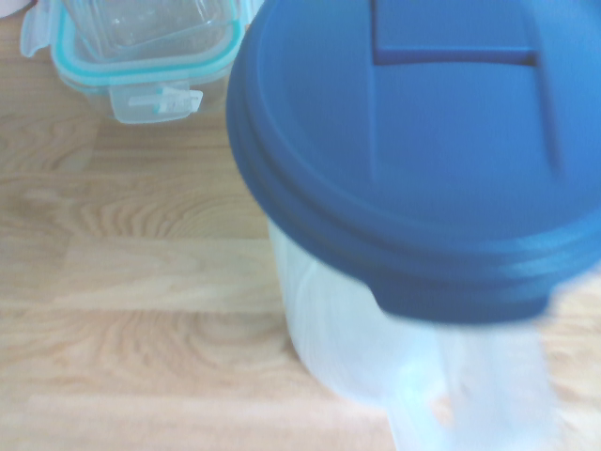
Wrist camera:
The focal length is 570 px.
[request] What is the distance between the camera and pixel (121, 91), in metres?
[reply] approx. 0.357 metres
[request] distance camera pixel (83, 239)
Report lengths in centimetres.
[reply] approx. 37.2 centimetres
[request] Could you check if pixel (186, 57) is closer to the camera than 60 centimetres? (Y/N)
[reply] Y
